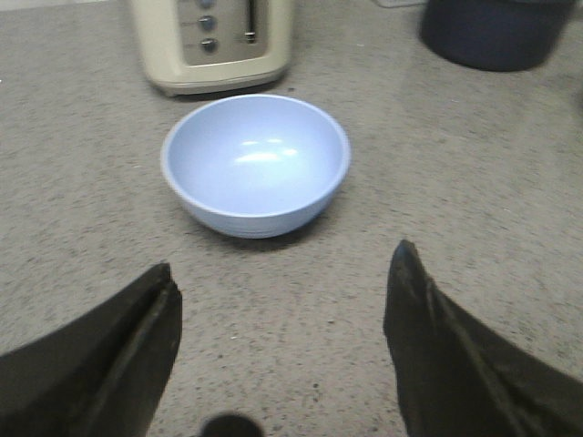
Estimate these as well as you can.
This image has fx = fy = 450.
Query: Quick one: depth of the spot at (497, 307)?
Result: About 30.2 centimeters from the camera.
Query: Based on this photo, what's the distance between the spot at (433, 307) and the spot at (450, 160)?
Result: It comes to 33.1 centimeters.
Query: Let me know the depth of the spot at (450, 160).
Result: Looks like 40.0 centimeters.
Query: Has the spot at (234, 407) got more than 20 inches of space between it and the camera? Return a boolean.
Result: False
